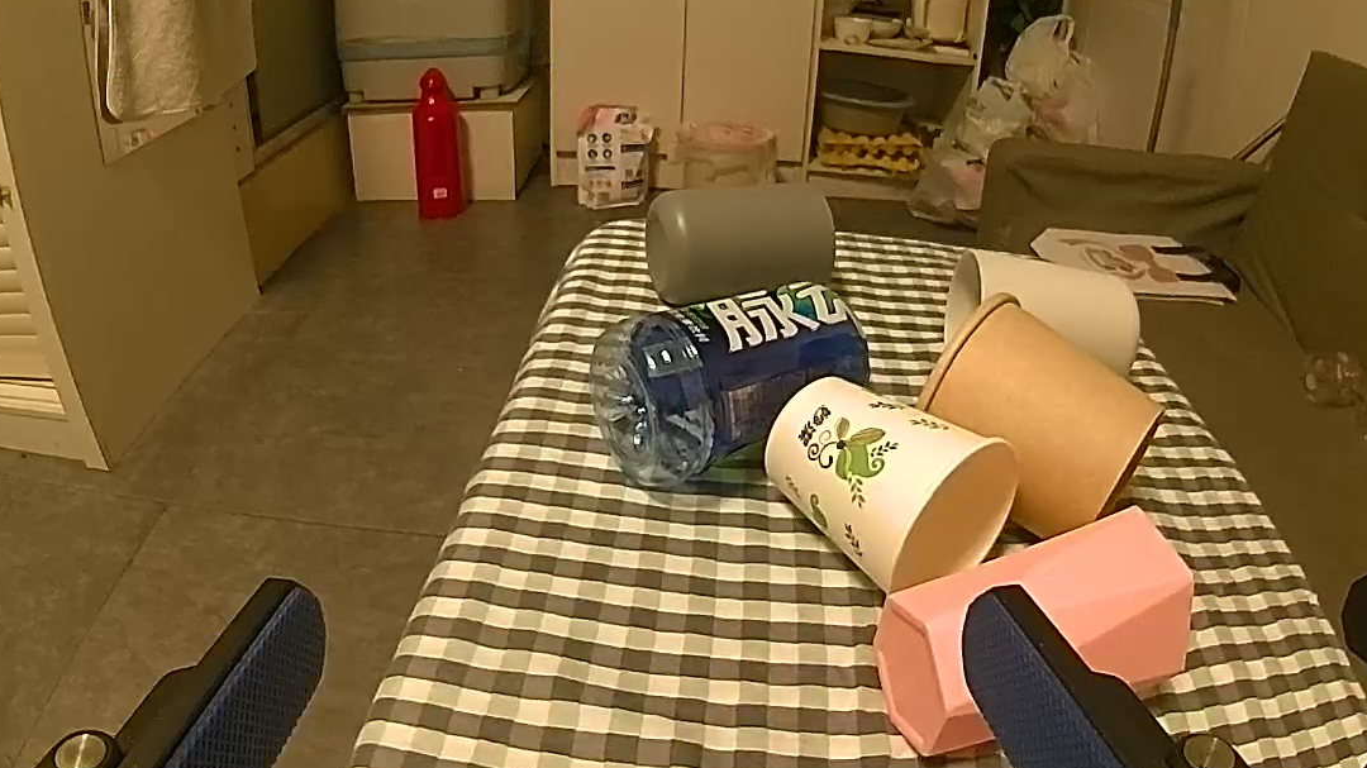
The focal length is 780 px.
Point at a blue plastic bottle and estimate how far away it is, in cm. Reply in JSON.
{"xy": [722, 376], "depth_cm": 30.0}
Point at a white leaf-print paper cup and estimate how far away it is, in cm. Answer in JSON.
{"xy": [873, 477], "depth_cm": 25.5}
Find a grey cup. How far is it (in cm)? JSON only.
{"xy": [741, 237], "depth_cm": 44.1}
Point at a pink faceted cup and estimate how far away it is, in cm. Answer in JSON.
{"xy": [1113, 601], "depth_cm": 19.7}
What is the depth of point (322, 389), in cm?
126.9
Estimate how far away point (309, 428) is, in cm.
117.1
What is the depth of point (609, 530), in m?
0.303
